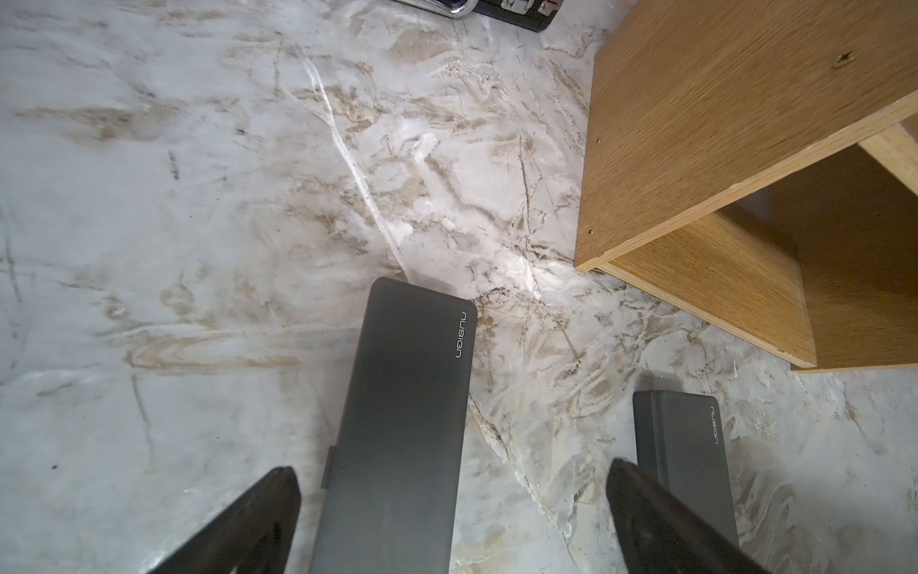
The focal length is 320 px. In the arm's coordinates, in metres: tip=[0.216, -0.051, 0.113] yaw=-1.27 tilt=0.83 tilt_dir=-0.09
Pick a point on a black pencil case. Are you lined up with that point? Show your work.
Black pencil case: pixel (402, 422)
Going straight down, the gripper lands at: (393, 446)
Offset right in the image ≈ 0.004 m
Offset up in the image ≈ 0.010 m
Image right, in the arm's axes = (cos(yaw), sin(yaw)) = (cos(-1.27), sin(-1.27)) = (0.296, -0.955)
Image up, in the arm's axes = (-sin(yaw), cos(yaw)) = (0.955, 0.296)
Move = offset right × image right + offset up × image up = 0.004 × (0.296, -0.955) + 0.010 × (0.955, 0.296) = (0.011, -0.001) m
Target = tip + move = (0.216, -0.051) + (0.011, -0.001) = (0.227, -0.052) m
Distance to move = √(0.011² + (-0.001)²) = 0.011 m
Lined up (within 0.02 m)? 0.011 < 0.02, so yes
